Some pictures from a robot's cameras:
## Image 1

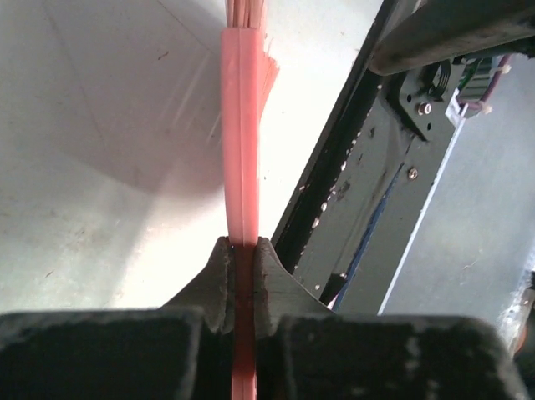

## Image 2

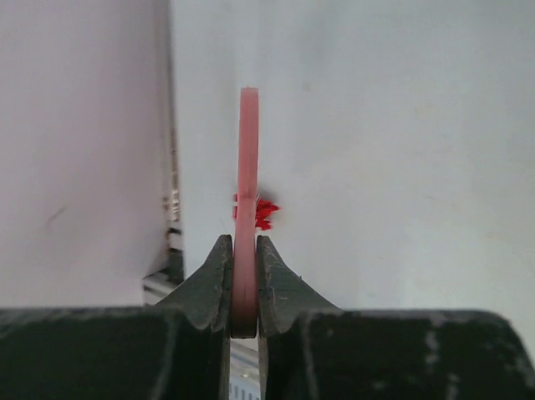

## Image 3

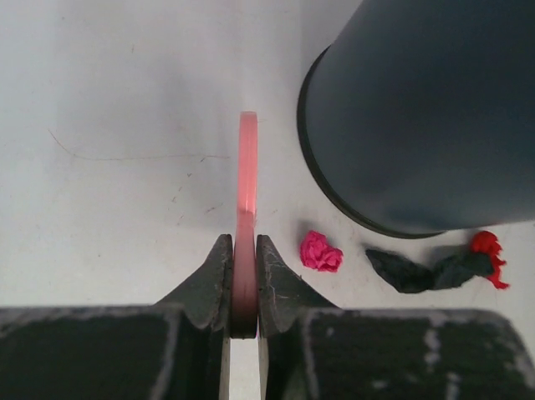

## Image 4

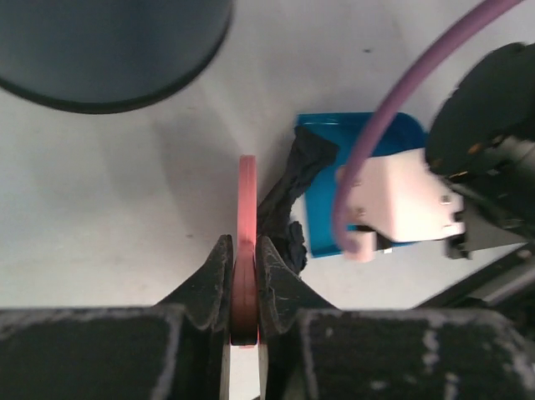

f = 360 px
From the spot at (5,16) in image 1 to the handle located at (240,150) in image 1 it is 113 millimetres.
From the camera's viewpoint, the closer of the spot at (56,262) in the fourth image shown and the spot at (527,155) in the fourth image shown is the spot at (527,155) in the fourth image shown.
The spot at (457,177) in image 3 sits 212 millimetres from the camera.
